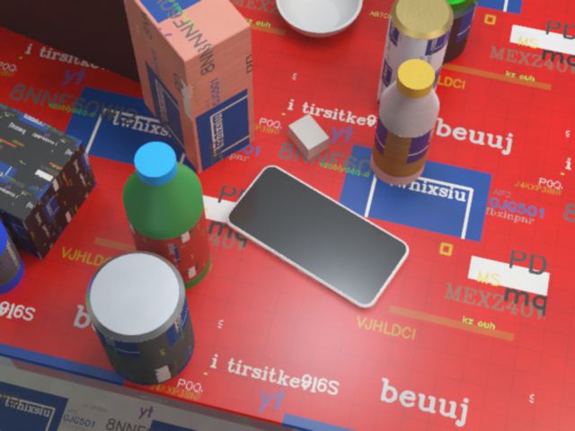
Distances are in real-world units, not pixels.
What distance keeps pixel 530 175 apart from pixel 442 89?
0.122m

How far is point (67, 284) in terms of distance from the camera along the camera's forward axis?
0.852 m

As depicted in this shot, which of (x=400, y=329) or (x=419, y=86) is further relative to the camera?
(x=400, y=329)

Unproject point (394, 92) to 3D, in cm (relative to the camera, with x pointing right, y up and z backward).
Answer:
(8.9, 10.2, -80.8)

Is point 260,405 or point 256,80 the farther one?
point 256,80

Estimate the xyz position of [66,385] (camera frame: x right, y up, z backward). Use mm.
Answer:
(-330, -253, -1457)

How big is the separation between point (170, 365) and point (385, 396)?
0.588ft

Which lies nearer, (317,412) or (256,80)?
(317,412)

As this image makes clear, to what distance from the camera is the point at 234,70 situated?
2.648ft

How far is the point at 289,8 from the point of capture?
3.231 feet

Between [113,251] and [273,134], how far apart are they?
0.188 metres

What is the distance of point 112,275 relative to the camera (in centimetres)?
73.6

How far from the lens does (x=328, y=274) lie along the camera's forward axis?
850 mm

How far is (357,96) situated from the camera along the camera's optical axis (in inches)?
37.31

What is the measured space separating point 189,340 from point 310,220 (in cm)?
16.4

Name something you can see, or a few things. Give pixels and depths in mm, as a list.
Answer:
- can [141,317]: 721 mm
- block [308,136]: 905 mm

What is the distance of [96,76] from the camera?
3.134 ft

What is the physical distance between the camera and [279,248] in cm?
86.1
